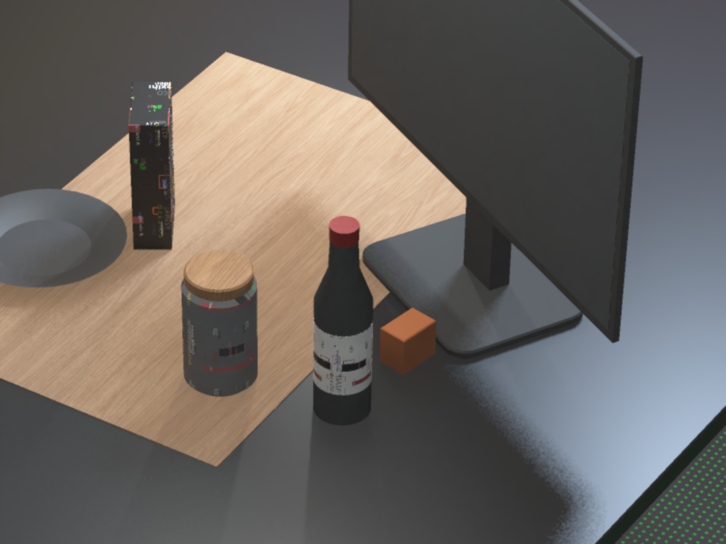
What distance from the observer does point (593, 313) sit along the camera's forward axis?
9.671 ft

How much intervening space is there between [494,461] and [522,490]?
5.1 centimetres

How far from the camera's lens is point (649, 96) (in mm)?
3495

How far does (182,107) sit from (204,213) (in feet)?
0.710

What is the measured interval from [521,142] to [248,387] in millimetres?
378

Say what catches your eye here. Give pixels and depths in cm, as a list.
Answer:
- box [152, 165]: 316.5 cm
- block [407, 341]: 304.2 cm

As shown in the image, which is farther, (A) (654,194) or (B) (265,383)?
(A) (654,194)

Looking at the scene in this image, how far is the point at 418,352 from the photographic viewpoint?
3067mm

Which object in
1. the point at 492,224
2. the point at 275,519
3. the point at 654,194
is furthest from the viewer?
the point at 654,194

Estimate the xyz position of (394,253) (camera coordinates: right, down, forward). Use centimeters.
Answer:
(3.4, -2.0, 321.7)

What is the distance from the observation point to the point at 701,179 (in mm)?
3359

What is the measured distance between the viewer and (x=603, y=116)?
281.3cm

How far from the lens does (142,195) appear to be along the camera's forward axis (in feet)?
10.459

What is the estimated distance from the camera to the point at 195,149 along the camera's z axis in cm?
339.1

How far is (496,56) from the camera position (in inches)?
117.06

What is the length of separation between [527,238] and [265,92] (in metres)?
0.569

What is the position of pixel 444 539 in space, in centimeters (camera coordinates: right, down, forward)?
(7.9, 26.1, 286.1)

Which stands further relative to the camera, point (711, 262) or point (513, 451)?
point (711, 262)
